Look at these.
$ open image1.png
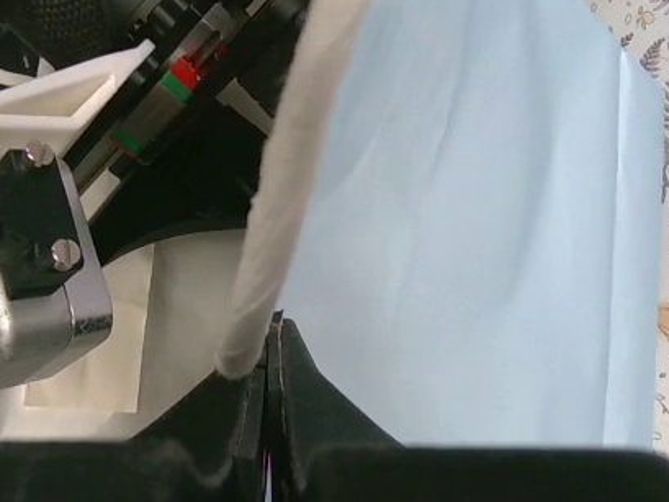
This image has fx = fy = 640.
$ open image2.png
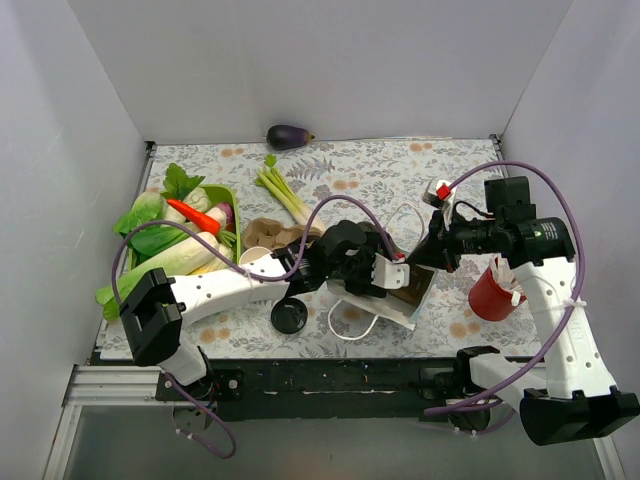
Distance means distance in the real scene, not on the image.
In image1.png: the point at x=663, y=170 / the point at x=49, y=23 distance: 0.335m
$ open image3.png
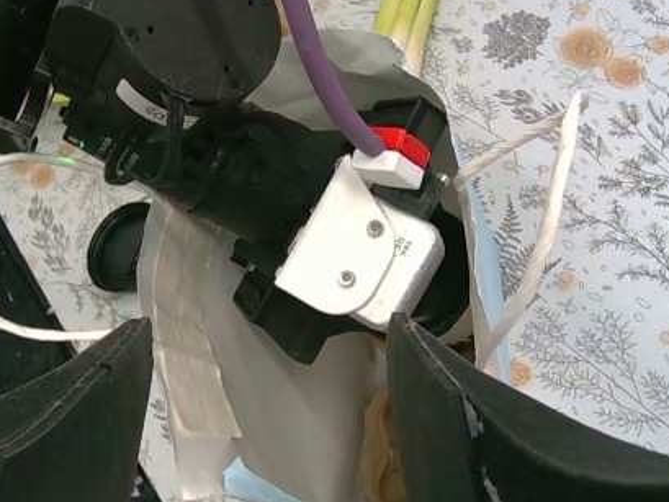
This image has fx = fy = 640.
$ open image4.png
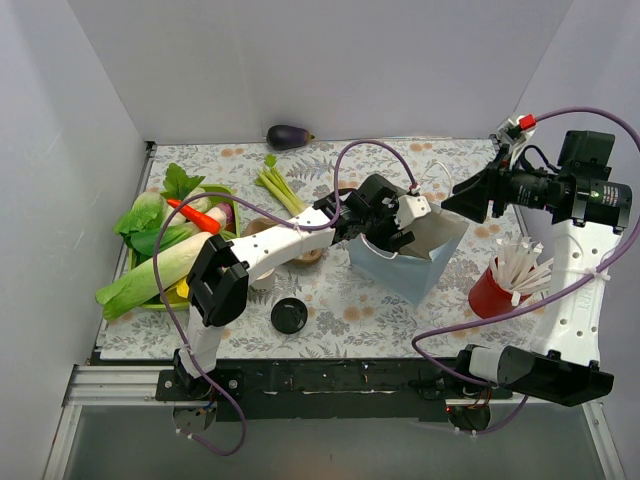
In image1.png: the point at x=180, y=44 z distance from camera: 0.137m
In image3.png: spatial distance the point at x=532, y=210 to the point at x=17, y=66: 0.408m
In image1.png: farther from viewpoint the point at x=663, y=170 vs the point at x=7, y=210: the point at x=663, y=170
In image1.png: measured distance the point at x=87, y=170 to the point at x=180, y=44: 0.045m
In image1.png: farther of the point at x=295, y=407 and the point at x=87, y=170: the point at x=87, y=170
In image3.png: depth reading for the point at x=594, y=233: 0.514m
